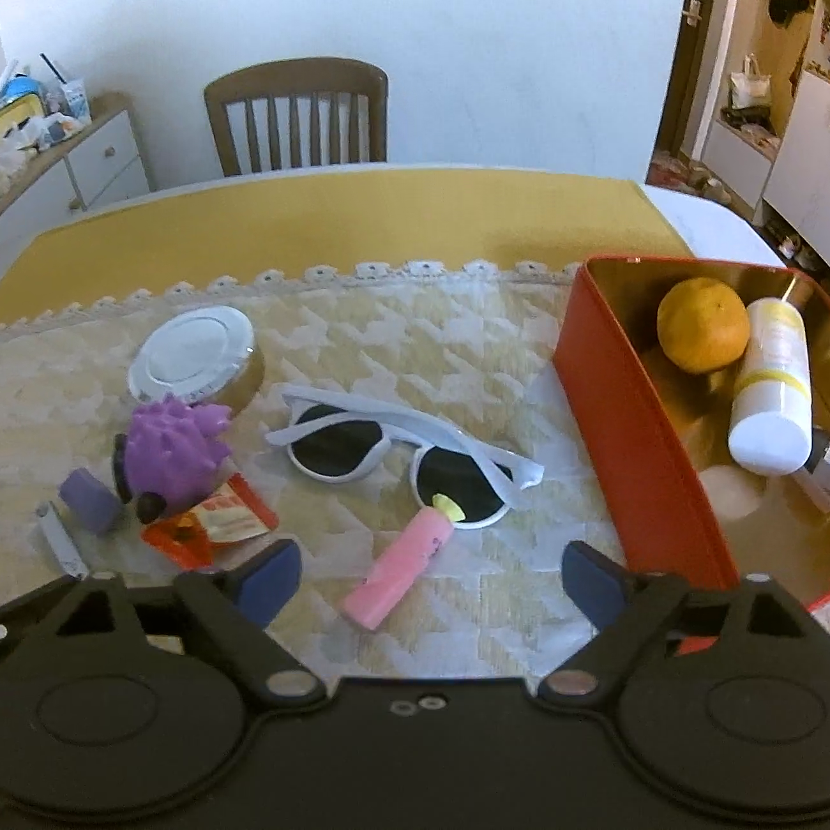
- closer: the round silver-lidded tin at pixel <198, 358> or the purple spiky toy: The purple spiky toy
- longest extent of the pink tube: 61 mm
- farther target (the table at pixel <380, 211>, the pink tube): The table
- required jaw opening for the pink tube: 17 mm
- farther of the white sunglasses and the red wrapper: The white sunglasses
